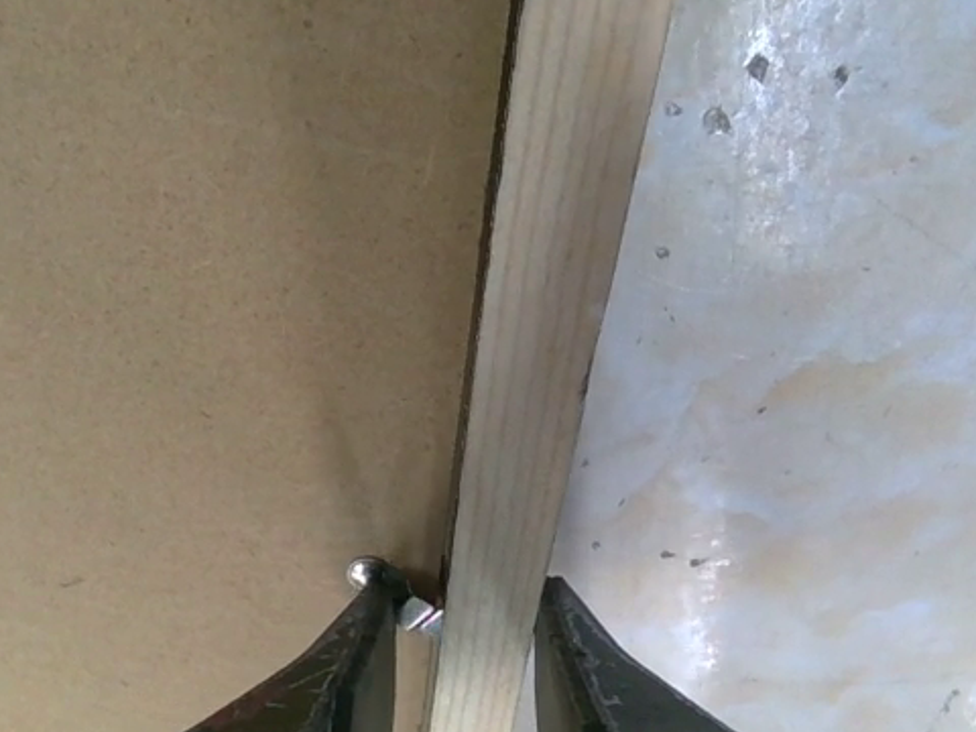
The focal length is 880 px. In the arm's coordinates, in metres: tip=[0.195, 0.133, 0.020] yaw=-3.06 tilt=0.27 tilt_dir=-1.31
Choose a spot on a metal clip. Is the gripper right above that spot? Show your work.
Metal clip: pixel (419, 617)
Going straight down, the gripper lands at: (465, 592)
Offset right in the picture ≈ -0.008 m
Offset up in the picture ≈ -0.008 m
Picture right, in the arm's axes = (cos(yaw), sin(yaw)) = (cos(-3.06), sin(-3.06)) = (-0.997, -0.082)
Picture up, in the arm's axes = (-sin(yaw), cos(yaw)) = (0.082, -0.997)
Move = offset right · picture right + offset up · picture up = -0.008 · (-0.997, -0.082) + (-0.008) · (0.082, -0.997) = (0.007, 0.009) m
Target = tip + move = (0.195, 0.133) + (0.007, 0.009) = (0.202, 0.142) m
Length of the move = √(0.007² + 0.009²) = 0.011 m
Lined up (within 0.02 m)? 0.011 < 0.02, so yes
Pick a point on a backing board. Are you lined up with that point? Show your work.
Backing board: pixel (33, 281)
Going straight down, the gripper lands at: (465, 592)
Offset right in the picture ≈ -0.058 m
Offset up in the picture ≈ 0.055 m
Picture right, in the arm's axes = (cos(yaw), sin(yaw)) = (cos(-3.06), sin(-3.06)) = (-0.997, -0.082)
Picture up, in the arm's axes = (-sin(yaw), cos(yaw)) = (0.082, -0.997)
Move = offset right · picture right + offset up · picture up = -0.058 · (-0.997, -0.082) + 0.055 · (0.082, -0.997) = (0.062, -0.050) m
Target = tip + move = (0.195, 0.133) + (0.062, -0.050) = (0.257, 0.083) m
Length of the move = √(0.062² + (-0.050)²) = 0.080 m
Lined up (within 0.02 m)? 0.080 ≥ 0.02, so no
